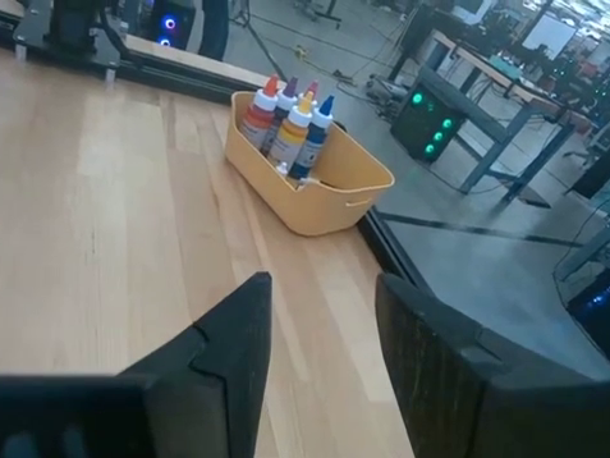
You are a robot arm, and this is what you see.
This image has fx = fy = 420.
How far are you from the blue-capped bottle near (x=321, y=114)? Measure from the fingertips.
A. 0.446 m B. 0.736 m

A

